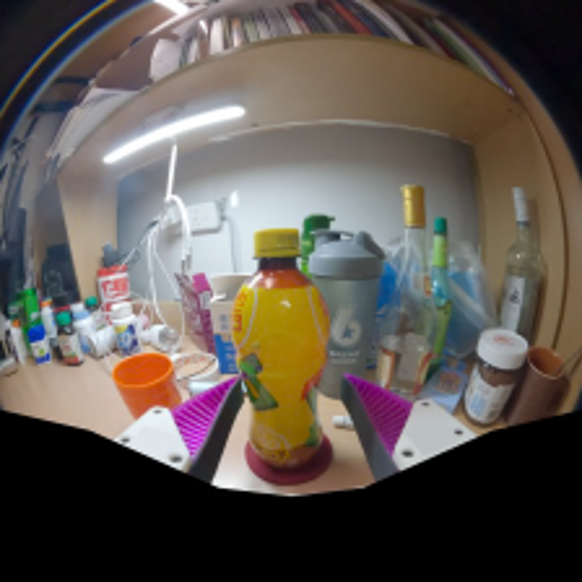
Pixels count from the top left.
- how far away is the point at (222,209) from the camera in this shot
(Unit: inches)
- I'd estimate 22.5 inches.
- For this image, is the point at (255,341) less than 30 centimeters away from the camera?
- yep
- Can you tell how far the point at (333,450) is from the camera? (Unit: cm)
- Estimated at 19.4 centimeters.
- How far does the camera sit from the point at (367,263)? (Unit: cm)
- It's roughly 22.7 centimeters from the lens.
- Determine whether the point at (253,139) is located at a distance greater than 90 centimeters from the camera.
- nope
